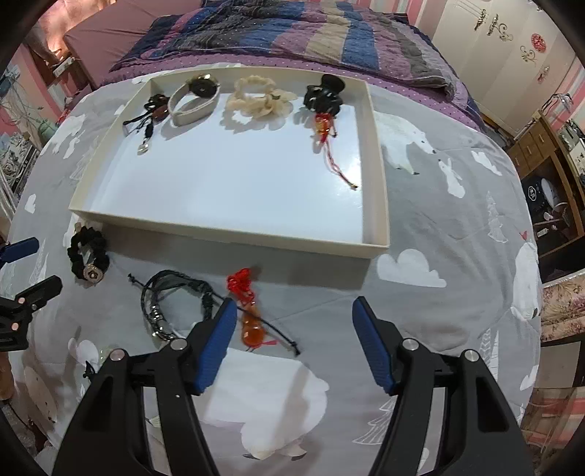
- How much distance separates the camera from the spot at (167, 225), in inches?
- About 6.3 in.
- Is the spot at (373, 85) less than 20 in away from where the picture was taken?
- Yes.
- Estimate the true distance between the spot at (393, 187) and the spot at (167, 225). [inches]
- About 8.7 in.
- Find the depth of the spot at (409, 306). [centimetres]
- About 18.0 cm.
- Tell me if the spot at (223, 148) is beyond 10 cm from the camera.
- Yes.
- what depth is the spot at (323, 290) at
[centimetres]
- About 18.2 cm.
